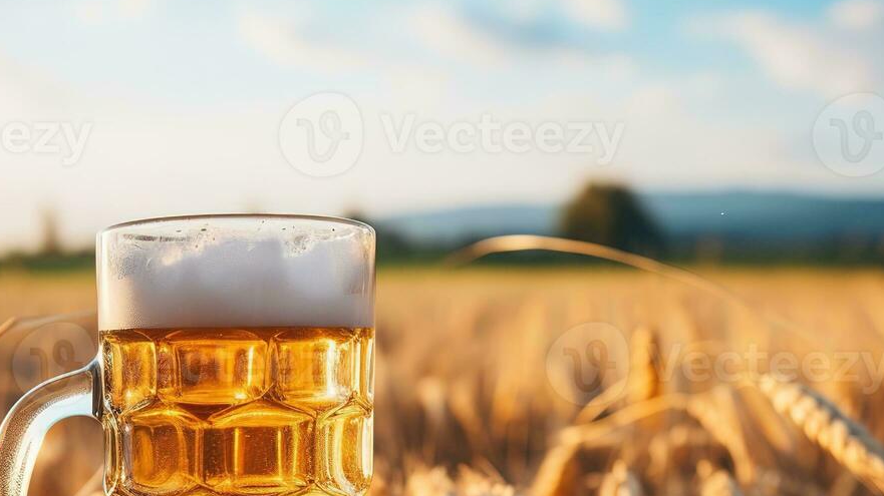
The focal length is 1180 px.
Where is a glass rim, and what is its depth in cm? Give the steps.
Pixel: (240, 217)
Opposite edges: (98, 231), (373, 226)
Apparent size = sqrt((373 - 98)^2 + (231 - 226)^2) = 275 px
Real size: about 8.2 cm
Distance from the camera = focal length * real size / apparent size = 1180 * 8.2 / 275 = 35.2 cm
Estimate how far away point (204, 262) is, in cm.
34.2
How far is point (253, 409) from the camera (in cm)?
33.7
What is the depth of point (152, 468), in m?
0.344
